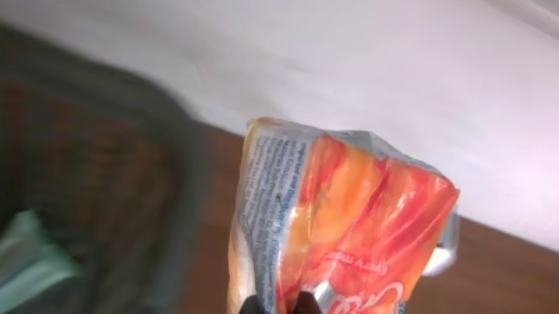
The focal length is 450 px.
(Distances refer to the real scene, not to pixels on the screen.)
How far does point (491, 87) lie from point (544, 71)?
0.194ft

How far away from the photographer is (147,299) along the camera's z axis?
26.3cm

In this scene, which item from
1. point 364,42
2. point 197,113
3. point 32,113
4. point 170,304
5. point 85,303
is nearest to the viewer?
point 170,304

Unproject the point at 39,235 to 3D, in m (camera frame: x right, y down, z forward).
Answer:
(-0.254, 0.083, 0.478)

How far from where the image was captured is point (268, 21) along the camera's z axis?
0.52 meters

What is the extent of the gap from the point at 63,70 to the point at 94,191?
14.6 cm

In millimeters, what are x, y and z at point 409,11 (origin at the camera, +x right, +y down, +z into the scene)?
(139, -156, 485)

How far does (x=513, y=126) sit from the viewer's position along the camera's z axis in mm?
609

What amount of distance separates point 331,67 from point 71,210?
0.34 metres

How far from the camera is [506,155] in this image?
663mm

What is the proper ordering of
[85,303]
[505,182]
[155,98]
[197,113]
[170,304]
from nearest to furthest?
[170,304] → [155,98] → [85,303] → [197,113] → [505,182]

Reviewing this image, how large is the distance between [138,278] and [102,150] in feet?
0.37

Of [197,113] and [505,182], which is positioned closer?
[197,113]

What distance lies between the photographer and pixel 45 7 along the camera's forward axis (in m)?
0.54

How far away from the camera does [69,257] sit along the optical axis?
484 mm

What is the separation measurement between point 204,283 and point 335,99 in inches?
11.53

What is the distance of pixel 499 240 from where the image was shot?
831 millimetres

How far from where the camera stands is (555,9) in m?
0.47

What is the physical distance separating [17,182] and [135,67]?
0.769 feet

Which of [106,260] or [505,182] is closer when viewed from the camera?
[106,260]

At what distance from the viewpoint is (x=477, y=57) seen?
522 millimetres

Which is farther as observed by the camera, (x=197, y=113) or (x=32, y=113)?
(x=197, y=113)

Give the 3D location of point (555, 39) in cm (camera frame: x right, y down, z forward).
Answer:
(30.2, -12.8, 48.9)
